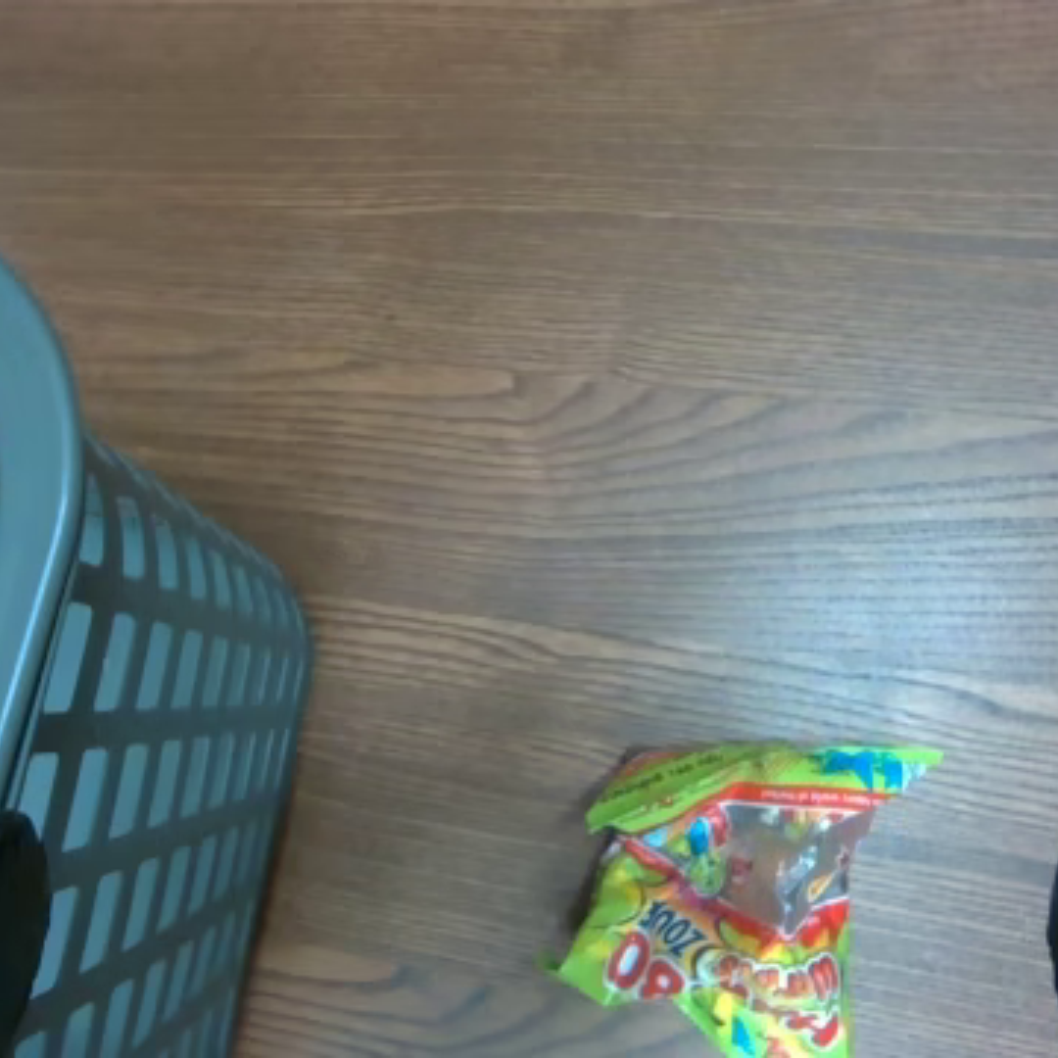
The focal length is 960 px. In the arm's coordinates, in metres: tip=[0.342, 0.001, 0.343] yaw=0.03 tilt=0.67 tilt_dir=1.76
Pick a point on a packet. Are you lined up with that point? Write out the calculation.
Packet: pixel (712, 936)
Where the gripper would land if lowered vertically: (627, 764)
Error right in the image ≈ 0.035 m
Error up in the image ≈ -0.067 m
Image right, in the arm's axes = (cos(yaw), sin(yaw)) = (cos(0.03), sin(0.03)) = (1.000, 0.030)
Image up, in the arm's axes = (-sin(yaw), cos(yaw)) = (-0.030, 1.000)
Move = error right · image right + error up · image up = 0.035 · (1.000, 0.030) + (-0.067) · (-0.030, 1.000) = (0.037, -0.066) m
New position = tip + move = (0.342, 0.001) + (0.037, -0.066) = (0.379, -0.065) m
Distance to move = √(0.037² + (-0.066)²) = 0.076 m
Lined up (within 0.02 m)? 0.076 ≥ 0.02, so no
